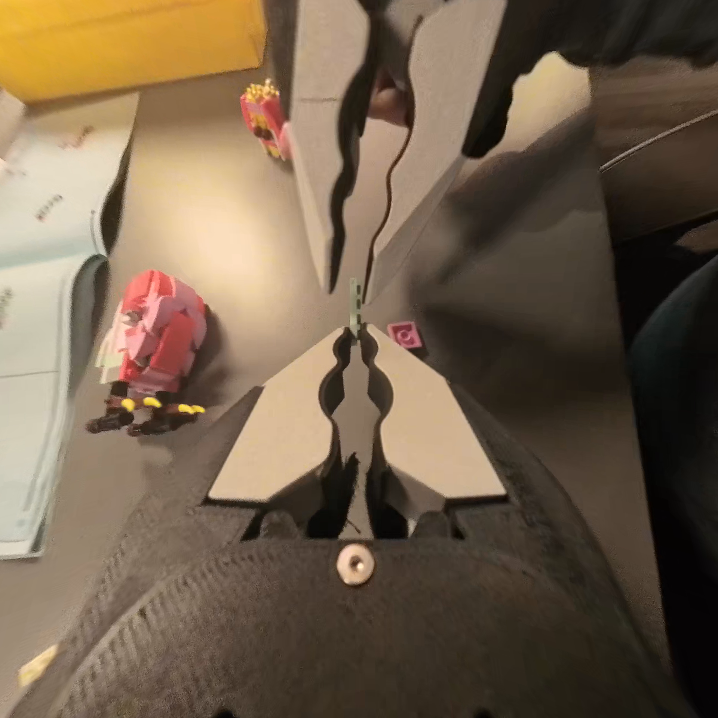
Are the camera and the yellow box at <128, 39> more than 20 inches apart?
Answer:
No.
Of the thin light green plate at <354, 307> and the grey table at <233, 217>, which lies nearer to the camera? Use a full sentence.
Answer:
Of the grey table at <233, 217> and the thin light green plate at <354, 307>, the one nearer the lens is the thin light green plate.
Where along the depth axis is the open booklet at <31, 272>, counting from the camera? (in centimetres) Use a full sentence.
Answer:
In camera coordinates, the open booklet at <31, 272> has a depth of 21.2 centimetres.
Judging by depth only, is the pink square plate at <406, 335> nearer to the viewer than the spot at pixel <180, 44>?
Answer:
Yes.
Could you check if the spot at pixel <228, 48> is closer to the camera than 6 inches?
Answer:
No.
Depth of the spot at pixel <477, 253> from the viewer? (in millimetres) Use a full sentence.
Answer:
The distance between the lens and the spot at pixel <477, 253> is 189 millimetres.
